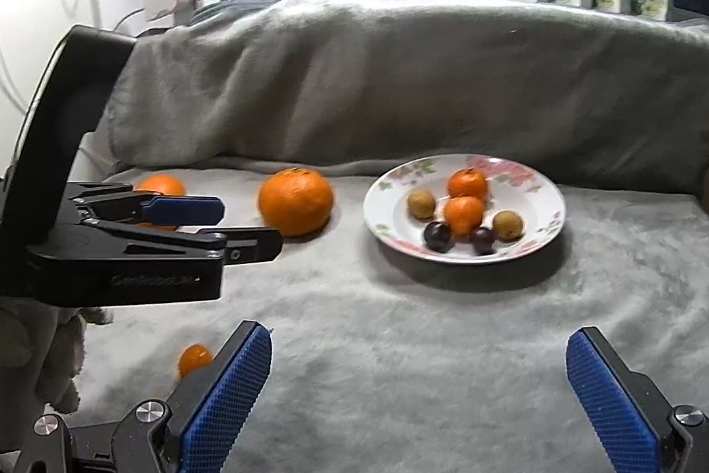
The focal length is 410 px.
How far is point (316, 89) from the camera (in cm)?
43.1
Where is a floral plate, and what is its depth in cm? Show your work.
Position in the image: (517, 186)
Edges: (363, 202), (564, 216)
Apparent span = sqrt((564 - 363)^2 + (216 - 202)^2) = 201 px
Actual span ≈ 17.8 cm
Depth = focal length * actual span / apparent span = 410 * 17.8 / 201 = 36.3 cm
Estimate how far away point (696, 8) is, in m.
0.897
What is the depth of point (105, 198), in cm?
17.5
